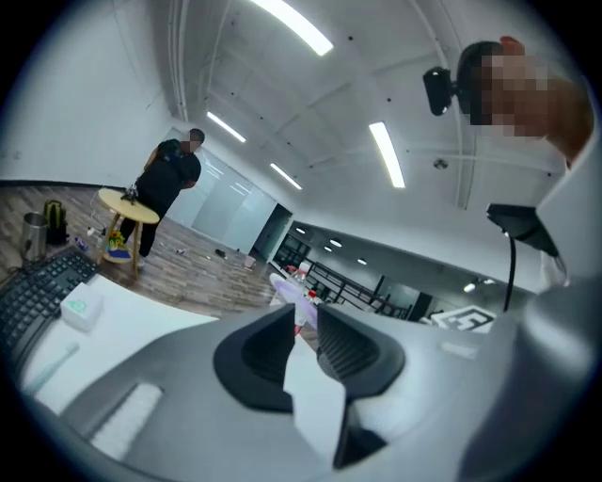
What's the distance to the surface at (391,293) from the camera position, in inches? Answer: ~265.3 in
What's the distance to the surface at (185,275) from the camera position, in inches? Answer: ~61.6 in
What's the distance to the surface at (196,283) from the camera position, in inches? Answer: ~61.0 in
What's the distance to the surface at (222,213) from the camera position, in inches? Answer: ~165.6 in
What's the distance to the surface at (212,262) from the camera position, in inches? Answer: ~99.5 in
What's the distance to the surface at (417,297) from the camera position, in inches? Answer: ~229.7 in
